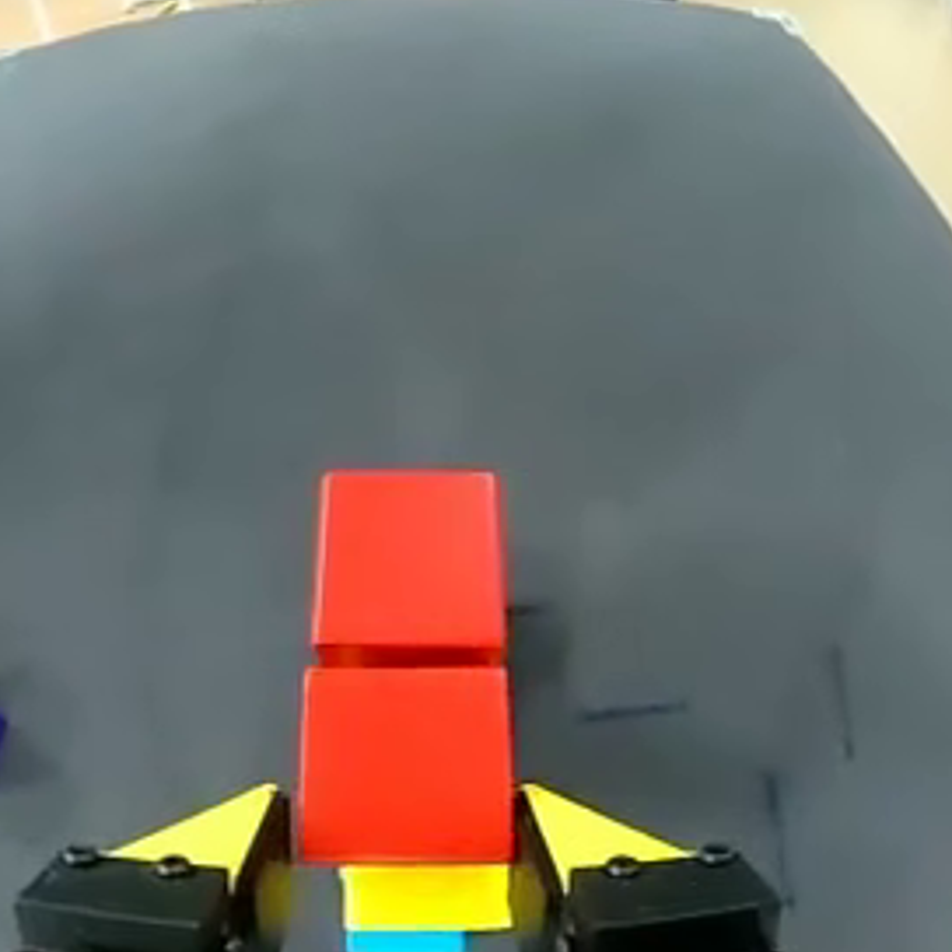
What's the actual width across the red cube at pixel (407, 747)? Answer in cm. about 2.8 cm
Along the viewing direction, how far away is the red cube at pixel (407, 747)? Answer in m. about 0.097 m
